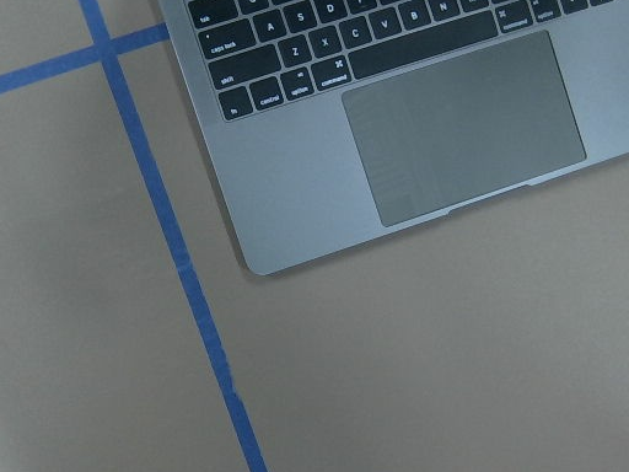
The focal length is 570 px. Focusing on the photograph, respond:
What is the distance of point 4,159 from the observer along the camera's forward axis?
329mm

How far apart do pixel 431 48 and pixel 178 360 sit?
0.241 metres

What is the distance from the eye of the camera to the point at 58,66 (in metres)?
0.331

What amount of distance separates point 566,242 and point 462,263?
0.069m

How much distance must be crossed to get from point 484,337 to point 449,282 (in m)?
0.042

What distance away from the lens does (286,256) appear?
13.39 inches

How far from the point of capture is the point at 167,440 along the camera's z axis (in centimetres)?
33.9

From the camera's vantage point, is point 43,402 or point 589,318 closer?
point 43,402

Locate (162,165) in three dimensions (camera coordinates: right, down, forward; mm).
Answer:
(-90, -42, 337)

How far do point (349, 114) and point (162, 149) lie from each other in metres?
0.113

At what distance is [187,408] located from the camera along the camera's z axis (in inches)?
13.37

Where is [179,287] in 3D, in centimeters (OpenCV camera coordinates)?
(-8.0, 3.0, 33.9)

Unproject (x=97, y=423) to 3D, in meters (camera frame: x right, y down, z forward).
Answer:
(-0.127, 0.110, 0.335)

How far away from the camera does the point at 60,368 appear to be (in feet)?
1.092

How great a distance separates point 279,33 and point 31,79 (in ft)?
0.481

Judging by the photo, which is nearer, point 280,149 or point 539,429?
point 280,149

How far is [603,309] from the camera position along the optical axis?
1.196 feet

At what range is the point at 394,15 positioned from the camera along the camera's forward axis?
342 mm

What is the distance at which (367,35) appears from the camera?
1.119ft

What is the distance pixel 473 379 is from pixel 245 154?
0.648 ft
